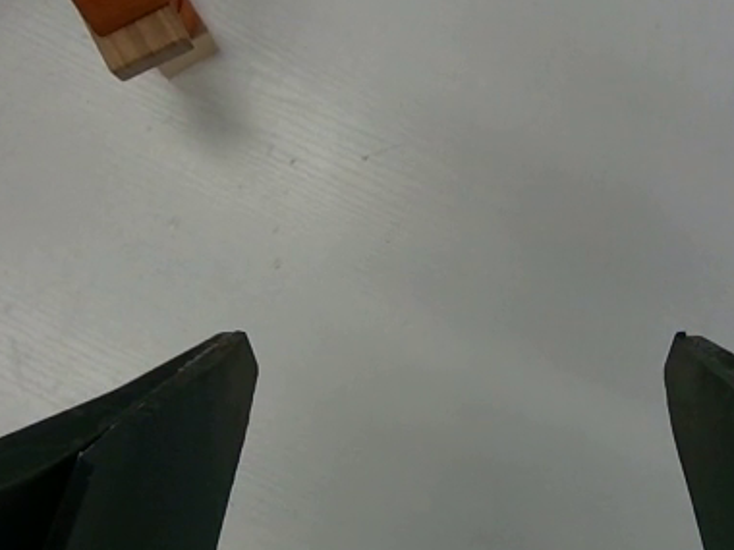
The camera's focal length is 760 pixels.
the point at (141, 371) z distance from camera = 37.9 cm
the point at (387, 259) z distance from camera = 38.1 cm
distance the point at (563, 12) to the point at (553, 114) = 5.4 cm
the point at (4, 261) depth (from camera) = 37.6 cm
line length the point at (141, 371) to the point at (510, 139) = 21.3 cm
